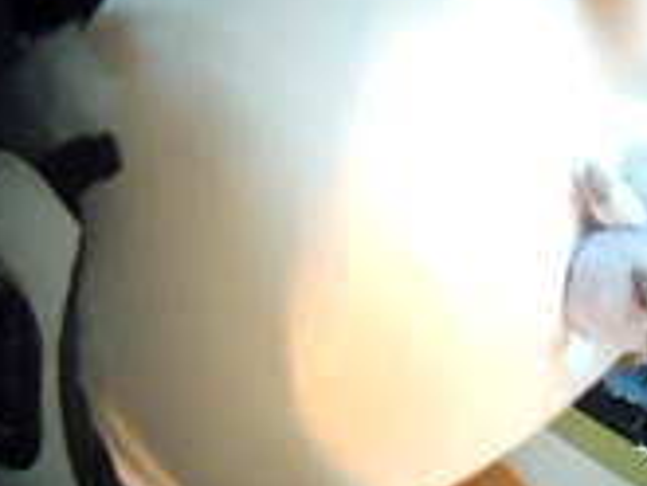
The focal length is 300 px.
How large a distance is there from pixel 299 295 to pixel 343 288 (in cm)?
1.3

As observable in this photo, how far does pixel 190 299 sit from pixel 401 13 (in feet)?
0.337

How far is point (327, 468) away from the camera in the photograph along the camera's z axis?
0.352 ft

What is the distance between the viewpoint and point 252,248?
0.270 ft

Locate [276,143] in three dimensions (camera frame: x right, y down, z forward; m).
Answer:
(-0.013, -0.025, 0.076)

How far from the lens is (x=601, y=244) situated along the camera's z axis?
112 millimetres

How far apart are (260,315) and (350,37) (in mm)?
83

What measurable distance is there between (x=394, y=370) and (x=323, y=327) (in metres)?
0.035

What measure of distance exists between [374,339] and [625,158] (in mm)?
190

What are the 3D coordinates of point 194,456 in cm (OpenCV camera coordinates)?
(-5.2, 7.5, 9.2)

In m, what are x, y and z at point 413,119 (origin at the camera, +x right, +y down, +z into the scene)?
(0.026, -0.038, 0.083)

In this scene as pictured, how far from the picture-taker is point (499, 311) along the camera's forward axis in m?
0.113

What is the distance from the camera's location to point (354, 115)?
0.079m

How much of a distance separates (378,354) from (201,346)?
5.8cm

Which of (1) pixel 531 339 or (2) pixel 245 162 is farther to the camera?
(1) pixel 531 339

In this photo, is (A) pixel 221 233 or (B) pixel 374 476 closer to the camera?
(A) pixel 221 233

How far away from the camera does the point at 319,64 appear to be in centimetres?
7.3

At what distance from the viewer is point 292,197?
81 mm

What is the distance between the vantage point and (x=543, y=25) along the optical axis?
0.083 meters

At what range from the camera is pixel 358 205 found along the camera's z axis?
0.284 ft

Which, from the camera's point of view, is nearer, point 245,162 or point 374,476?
point 245,162
